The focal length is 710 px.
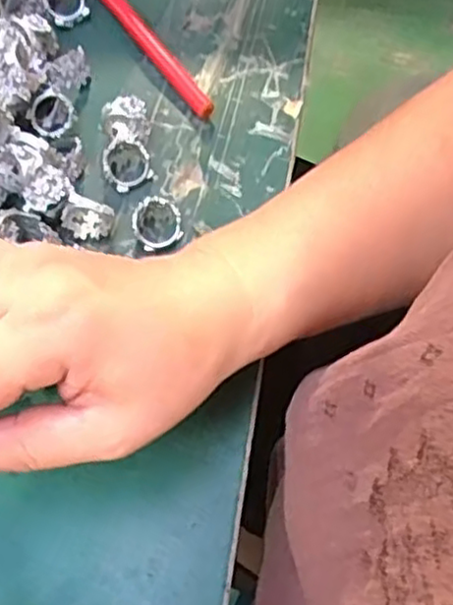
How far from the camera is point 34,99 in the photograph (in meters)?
0.344

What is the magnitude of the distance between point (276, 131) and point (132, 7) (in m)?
0.106

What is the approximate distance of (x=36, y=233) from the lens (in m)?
0.319

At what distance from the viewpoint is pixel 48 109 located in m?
0.357

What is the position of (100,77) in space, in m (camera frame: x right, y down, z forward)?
(-0.065, -0.115, 0.370)

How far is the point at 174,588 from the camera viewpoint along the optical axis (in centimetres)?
26.7

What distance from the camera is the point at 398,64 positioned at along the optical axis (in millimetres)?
1345

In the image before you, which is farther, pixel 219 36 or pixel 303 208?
pixel 219 36

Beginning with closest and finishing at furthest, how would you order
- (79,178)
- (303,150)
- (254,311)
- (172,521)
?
(254,311)
(172,521)
(79,178)
(303,150)

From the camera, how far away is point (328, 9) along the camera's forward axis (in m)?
1.399

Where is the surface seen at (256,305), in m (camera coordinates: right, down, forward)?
(0.011, 0.001, 0.251)

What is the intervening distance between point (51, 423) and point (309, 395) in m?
0.095

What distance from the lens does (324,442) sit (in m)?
0.255

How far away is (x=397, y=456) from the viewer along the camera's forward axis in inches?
8.23

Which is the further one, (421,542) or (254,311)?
(254,311)

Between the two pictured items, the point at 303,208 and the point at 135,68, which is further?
the point at 135,68

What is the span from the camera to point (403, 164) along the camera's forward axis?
29.7 cm

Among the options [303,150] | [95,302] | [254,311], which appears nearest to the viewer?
[95,302]

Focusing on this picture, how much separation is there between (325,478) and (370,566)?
0.126ft

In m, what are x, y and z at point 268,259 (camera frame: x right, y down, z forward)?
(0.016, -0.016, 0.265)

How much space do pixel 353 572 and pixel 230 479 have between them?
0.212 feet

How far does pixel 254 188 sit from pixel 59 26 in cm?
13.9

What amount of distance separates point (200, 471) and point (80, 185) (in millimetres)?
153
